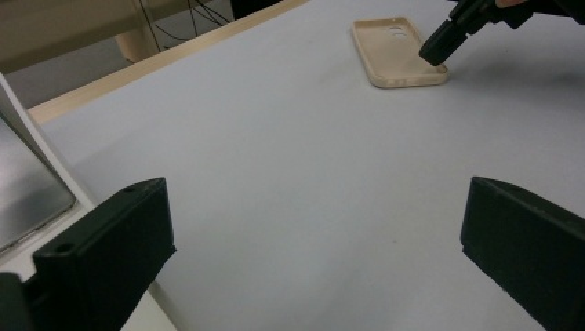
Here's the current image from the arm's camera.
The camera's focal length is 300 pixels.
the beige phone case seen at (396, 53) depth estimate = 0.376 m
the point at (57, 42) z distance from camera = 1.320 m
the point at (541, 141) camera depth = 0.253 m
